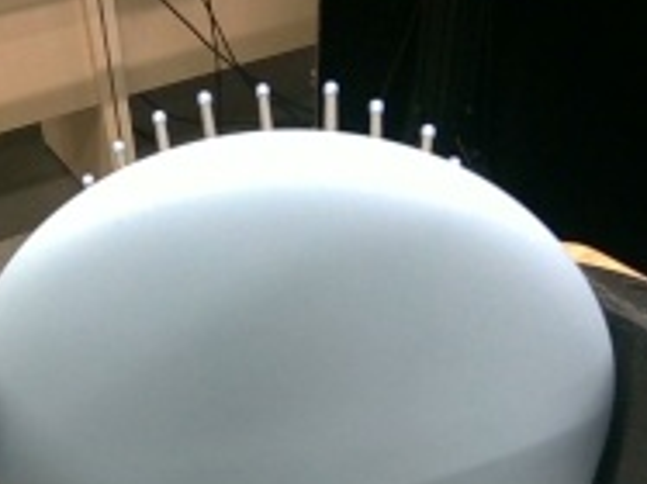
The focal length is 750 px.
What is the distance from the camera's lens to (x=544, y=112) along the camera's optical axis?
130.7 cm

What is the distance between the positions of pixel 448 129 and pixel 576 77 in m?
0.24

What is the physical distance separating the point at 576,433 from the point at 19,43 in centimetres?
150.5

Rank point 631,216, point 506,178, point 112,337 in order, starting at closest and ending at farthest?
point 112,337, point 631,216, point 506,178

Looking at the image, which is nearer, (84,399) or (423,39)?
(84,399)

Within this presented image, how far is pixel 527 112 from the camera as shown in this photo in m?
1.33

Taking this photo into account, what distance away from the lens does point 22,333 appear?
0.07m

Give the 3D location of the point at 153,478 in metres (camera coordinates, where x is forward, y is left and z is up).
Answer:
(0.076, 0.018, -0.025)

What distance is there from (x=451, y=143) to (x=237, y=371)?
1.38 meters

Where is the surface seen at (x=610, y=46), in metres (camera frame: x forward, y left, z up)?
(1.167, -0.409, 0.283)

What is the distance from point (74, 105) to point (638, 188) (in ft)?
3.49

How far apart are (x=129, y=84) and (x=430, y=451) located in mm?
1603

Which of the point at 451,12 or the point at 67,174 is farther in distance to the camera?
the point at 67,174

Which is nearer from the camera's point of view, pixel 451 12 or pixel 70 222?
pixel 70 222

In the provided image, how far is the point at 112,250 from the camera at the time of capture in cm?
7.3

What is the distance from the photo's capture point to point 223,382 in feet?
0.25

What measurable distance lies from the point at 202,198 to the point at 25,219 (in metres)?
1.86

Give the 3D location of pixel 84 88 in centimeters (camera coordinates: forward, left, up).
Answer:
(153.4, 50.4, 32.6)

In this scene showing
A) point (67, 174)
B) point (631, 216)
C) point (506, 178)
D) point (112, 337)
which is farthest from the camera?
point (67, 174)

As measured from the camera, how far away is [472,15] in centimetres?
129.4

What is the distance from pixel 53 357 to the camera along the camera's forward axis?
2.93 inches

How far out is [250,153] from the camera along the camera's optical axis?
0.254 feet

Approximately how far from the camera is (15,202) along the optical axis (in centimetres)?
185.6
